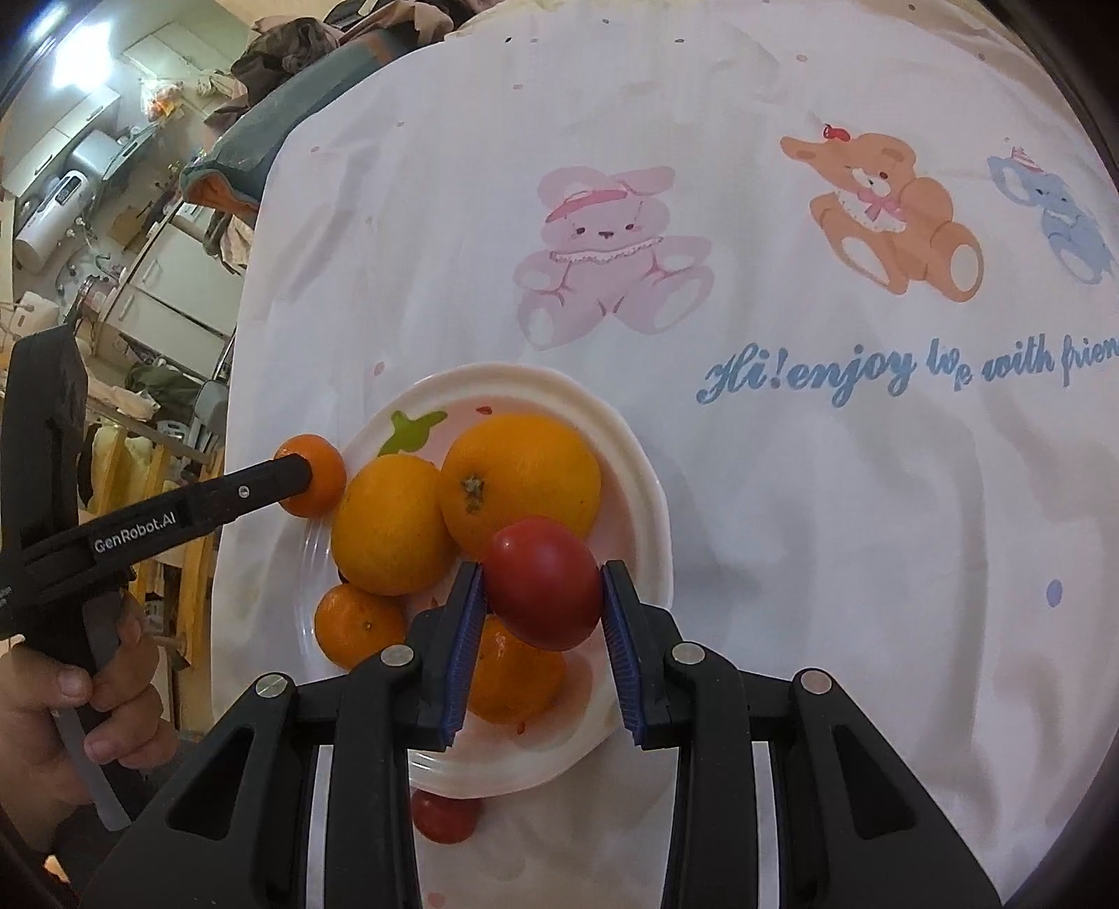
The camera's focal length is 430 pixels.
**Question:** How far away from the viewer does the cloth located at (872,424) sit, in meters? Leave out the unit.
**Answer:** 0.124

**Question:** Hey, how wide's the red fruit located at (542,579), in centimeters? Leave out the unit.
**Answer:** 3.7

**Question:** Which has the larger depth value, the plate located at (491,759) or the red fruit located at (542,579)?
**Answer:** plate

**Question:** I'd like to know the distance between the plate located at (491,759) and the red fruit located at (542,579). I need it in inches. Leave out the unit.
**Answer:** 3.9

